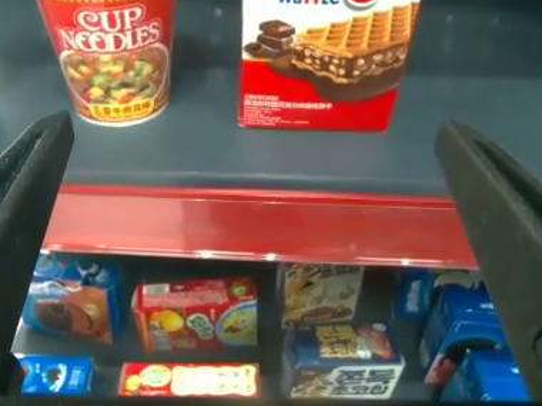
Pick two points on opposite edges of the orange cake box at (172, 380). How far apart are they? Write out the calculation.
Real span ≈ 15.0 cm
Opposite edges: (120, 380), (258, 380)
Apparent span = 258 − 120 = 138 px
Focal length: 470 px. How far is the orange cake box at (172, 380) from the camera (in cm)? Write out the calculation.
Depth = focal length × real span ÷ apparent span = 470 × 15.0 ÷ 138 = 51.1 cm
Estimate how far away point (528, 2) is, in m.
0.472
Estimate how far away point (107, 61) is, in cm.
27.3
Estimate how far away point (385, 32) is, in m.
0.261
